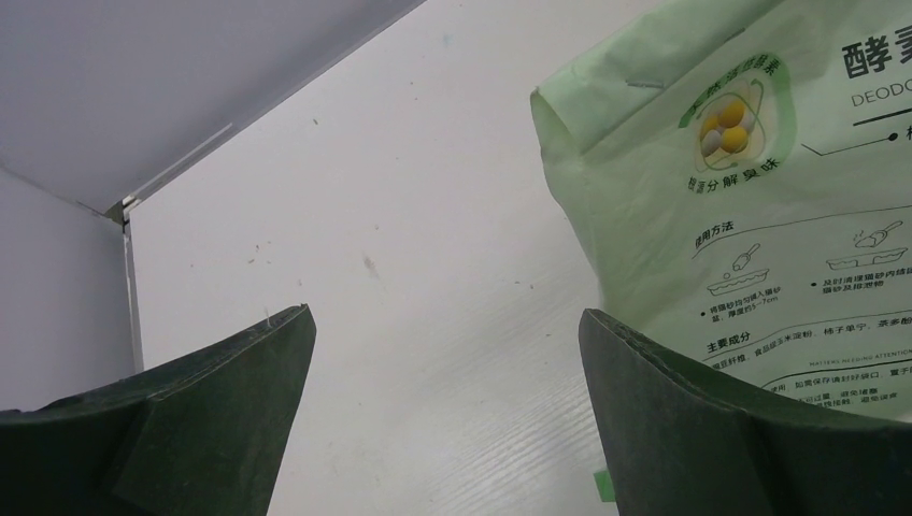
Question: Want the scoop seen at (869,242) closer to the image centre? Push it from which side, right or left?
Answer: right

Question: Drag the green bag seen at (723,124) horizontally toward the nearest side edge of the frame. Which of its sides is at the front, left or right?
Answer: right

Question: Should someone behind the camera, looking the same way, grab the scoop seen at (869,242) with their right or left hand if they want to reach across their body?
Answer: left

